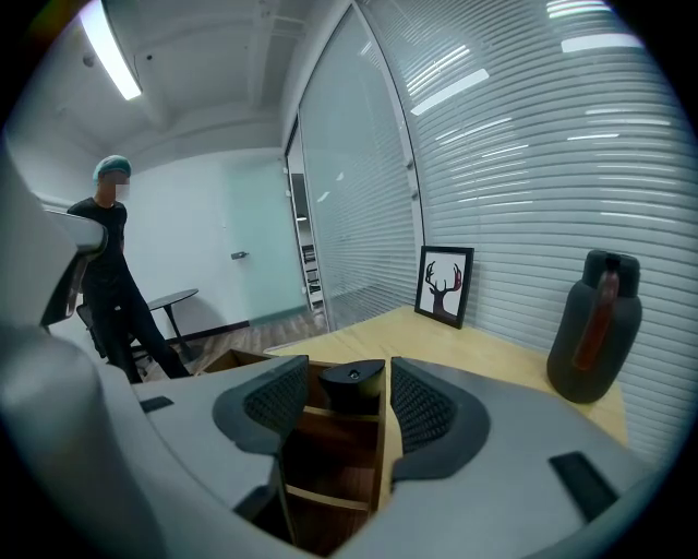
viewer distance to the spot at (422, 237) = 19.2 in.
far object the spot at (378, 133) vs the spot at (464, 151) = The spot at (378, 133).
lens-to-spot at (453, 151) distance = 12.8 in.
